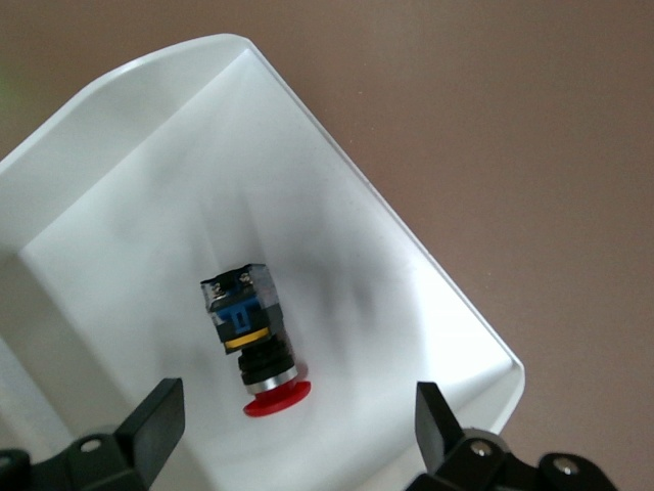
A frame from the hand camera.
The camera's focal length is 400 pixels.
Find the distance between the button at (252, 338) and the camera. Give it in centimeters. 20 cm
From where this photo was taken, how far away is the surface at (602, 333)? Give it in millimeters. 342 mm
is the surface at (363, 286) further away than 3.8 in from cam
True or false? true
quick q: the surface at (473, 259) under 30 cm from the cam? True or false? false
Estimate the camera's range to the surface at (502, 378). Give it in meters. 0.22 m
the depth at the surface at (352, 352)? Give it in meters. 0.23 m
